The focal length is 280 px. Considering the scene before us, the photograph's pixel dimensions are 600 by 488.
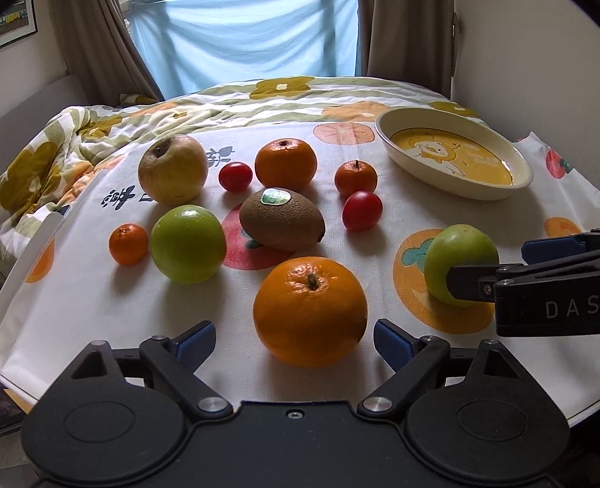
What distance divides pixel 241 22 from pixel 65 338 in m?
1.66

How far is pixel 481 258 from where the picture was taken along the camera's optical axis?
144 mm

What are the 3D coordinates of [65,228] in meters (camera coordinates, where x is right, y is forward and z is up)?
(-0.275, 0.249, 0.039)

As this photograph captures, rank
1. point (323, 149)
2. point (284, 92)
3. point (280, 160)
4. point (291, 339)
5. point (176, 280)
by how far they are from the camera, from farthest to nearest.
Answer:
1. point (284, 92)
2. point (323, 149)
3. point (280, 160)
4. point (176, 280)
5. point (291, 339)

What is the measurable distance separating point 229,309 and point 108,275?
0.13 metres

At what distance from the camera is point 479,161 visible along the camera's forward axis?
11.09 inches

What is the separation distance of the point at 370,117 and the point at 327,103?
19.6cm

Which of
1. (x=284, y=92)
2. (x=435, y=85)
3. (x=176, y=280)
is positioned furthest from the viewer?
(x=435, y=85)

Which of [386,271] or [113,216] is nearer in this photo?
[386,271]

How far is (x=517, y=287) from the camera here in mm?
81

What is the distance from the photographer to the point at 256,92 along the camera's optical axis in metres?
1.05

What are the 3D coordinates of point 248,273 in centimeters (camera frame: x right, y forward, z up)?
(-3.4, 20.2, -0.9)

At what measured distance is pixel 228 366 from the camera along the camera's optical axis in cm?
15.6

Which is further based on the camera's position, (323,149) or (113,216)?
(323,149)

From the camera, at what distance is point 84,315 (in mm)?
183

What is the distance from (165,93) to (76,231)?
160.6 cm

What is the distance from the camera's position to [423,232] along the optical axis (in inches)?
8.51

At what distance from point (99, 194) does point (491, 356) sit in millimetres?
419

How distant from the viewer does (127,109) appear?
1.07m

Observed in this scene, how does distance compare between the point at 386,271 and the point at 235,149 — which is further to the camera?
the point at 235,149

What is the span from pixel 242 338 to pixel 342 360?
0.06 metres

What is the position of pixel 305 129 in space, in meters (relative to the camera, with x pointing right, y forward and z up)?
(0.015, 0.356, 0.180)

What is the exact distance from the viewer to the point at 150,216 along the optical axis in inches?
10.16
